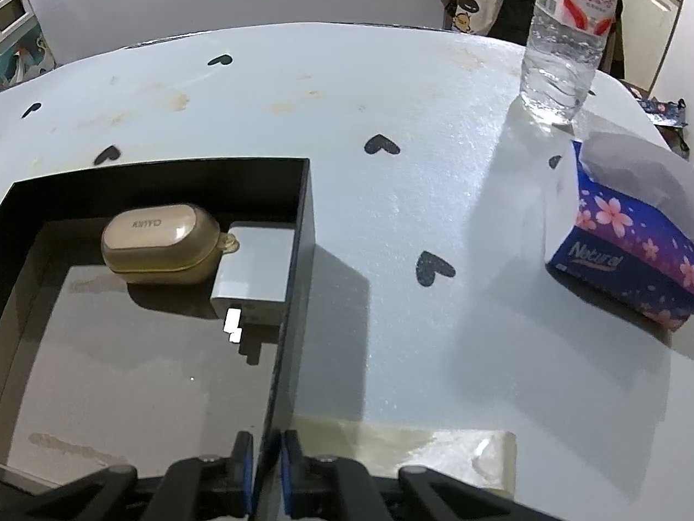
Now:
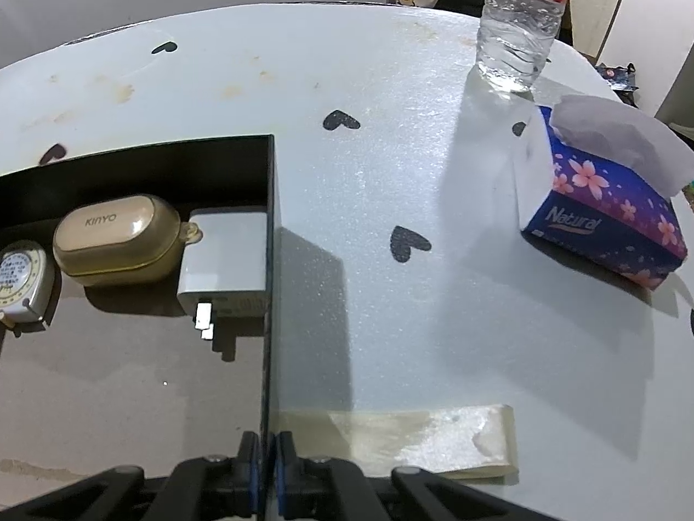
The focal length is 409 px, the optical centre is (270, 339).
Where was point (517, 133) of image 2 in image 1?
[553, 166]
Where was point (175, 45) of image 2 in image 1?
[230, 59]
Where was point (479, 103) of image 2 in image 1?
[519, 134]
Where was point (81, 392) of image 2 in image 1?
[113, 379]
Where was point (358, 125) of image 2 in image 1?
[398, 150]
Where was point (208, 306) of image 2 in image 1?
[237, 312]
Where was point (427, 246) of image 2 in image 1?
[451, 272]
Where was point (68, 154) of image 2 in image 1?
[120, 158]
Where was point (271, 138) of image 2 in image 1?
[306, 161]
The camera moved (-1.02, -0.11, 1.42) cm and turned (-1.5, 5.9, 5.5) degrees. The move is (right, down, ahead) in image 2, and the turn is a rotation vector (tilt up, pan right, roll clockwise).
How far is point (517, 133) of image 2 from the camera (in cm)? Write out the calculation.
Same point in image 1: (553, 166)
Lens distortion: too large to triangulate
Estimated depth: about 24.9 cm
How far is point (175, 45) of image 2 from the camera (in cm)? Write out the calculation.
Same point in image 1: (230, 59)
Lens distortion: too large to triangulate
Estimated depth: about 32.8 cm
